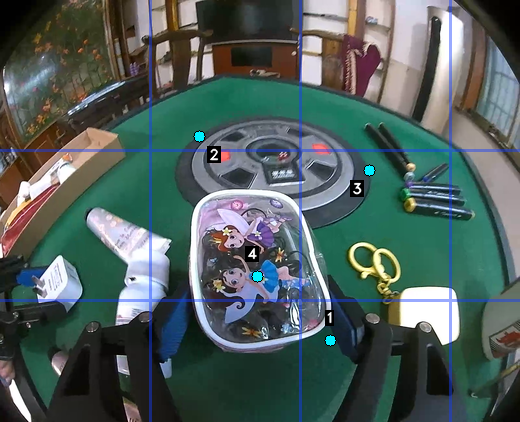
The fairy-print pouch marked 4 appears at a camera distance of 10.0 cm.
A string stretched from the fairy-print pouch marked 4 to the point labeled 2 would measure 23.8 cm.
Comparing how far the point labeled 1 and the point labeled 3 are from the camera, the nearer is the point labeled 1.
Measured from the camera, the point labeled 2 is 26.0 cm away.
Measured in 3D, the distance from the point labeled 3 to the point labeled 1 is 19.7 cm.
